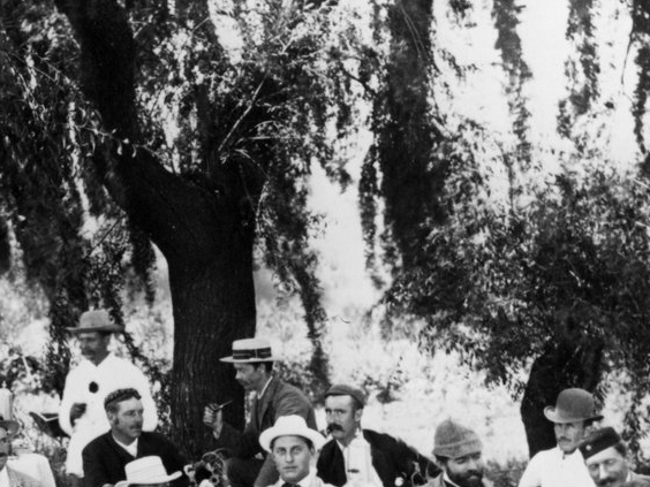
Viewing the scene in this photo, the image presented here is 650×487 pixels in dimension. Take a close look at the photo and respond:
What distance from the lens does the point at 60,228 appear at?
7.88 m

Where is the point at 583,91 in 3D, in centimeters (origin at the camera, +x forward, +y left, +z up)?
(753, -143, 84)

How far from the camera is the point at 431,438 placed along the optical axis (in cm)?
738

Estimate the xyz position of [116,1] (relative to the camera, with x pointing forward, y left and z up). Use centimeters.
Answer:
(796, 124, 144)

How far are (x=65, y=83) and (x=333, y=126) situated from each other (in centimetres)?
158

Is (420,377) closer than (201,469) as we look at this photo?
No

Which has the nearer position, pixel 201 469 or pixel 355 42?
pixel 201 469

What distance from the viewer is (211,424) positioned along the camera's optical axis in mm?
7687

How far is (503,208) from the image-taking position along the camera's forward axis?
24.9 ft

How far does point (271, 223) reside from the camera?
7755 millimetres

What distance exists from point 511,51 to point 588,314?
157 cm

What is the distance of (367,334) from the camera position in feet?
25.2

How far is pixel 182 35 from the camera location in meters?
7.89

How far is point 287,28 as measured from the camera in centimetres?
779

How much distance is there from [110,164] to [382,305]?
181cm

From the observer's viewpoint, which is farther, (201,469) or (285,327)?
(285,327)

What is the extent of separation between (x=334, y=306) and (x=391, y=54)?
1.49 metres

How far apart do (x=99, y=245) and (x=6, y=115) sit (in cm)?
96

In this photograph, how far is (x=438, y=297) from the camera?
7610 mm

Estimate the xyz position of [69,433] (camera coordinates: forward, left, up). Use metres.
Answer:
(7.12, 1.39, -1.04)

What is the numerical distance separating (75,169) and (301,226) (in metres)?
1.38
